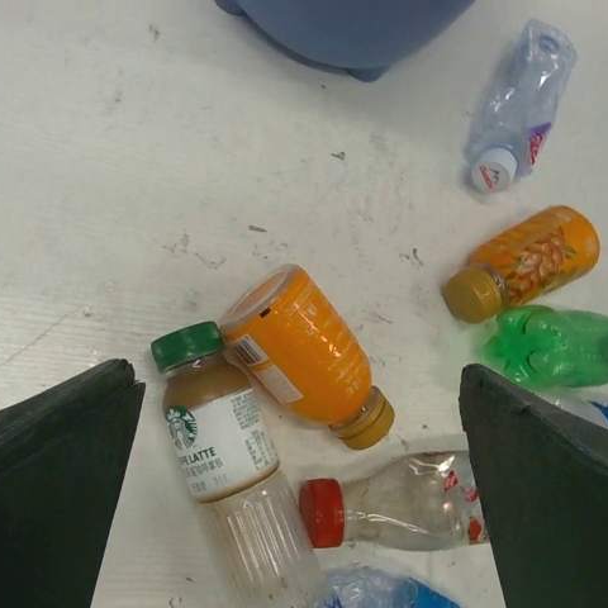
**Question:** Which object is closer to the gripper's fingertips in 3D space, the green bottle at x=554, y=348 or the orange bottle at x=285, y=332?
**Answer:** The orange bottle

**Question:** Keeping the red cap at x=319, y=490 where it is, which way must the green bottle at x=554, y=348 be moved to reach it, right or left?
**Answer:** Left

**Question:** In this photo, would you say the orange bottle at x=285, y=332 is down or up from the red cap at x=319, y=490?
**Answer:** Up

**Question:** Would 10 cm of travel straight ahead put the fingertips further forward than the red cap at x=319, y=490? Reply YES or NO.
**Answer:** YES

